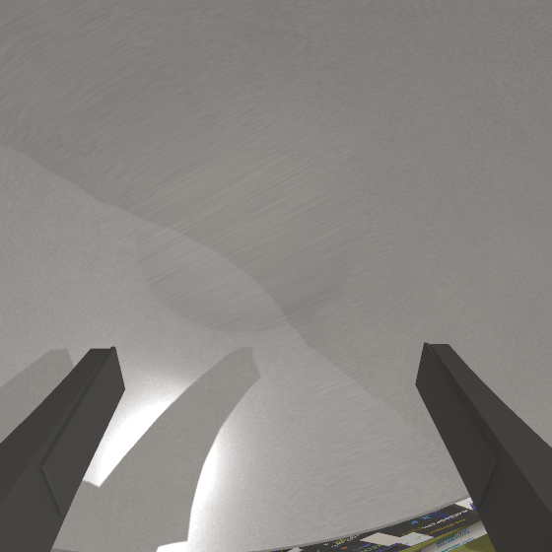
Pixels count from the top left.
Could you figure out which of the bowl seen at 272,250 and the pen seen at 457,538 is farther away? It's the pen.
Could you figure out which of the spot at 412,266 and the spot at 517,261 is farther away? It's the spot at 412,266.
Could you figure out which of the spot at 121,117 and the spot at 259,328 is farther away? It's the spot at 259,328.
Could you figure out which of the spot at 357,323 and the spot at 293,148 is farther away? It's the spot at 357,323.
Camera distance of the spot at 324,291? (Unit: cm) It's roughly 13.4 centimeters from the lens.
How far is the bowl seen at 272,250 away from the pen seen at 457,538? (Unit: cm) Close to 38.8 centimeters.
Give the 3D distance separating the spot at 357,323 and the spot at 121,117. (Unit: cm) About 10.1 centimeters, straight-line.
